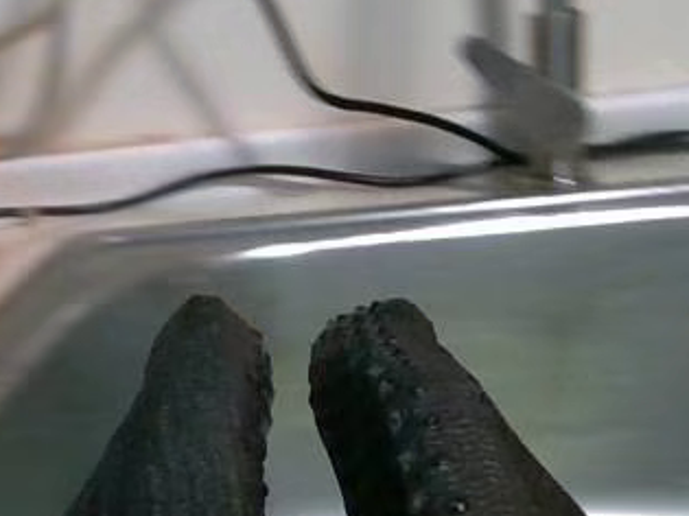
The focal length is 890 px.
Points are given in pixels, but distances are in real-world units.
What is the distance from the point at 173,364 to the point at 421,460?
27mm

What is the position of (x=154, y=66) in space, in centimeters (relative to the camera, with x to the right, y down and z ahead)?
(-11.2, -11.2, 50.2)

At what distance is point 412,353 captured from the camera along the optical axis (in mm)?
88

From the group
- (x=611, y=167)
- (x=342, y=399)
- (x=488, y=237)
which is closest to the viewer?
(x=342, y=399)

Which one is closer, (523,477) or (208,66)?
(523,477)

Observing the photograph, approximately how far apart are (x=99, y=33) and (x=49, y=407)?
25.7cm

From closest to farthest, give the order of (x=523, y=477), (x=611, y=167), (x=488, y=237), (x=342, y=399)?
1. (x=523, y=477)
2. (x=342, y=399)
3. (x=488, y=237)
4. (x=611, y=167)

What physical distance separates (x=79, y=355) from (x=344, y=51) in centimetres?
24.4

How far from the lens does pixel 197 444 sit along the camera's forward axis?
7.1 cm

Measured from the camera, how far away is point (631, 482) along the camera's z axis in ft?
1.49

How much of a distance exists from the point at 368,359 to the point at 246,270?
13.11 inches

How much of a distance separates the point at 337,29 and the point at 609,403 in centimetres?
24.6

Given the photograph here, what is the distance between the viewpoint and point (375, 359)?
89 millimetres

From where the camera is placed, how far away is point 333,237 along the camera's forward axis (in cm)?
42.9

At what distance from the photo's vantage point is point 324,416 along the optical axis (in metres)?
0.10

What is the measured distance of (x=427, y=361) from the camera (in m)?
0.09

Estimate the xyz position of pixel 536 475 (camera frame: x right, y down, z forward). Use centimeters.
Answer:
(1.5, 1.8, 7.3)

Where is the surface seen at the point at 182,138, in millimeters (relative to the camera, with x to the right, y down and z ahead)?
(-97, -72, 516)

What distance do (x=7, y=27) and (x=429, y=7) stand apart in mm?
241

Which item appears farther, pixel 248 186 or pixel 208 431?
pixel 248 186

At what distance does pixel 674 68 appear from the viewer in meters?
0.51

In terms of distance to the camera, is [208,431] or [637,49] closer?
[208,431]

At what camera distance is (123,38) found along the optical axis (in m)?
0.50
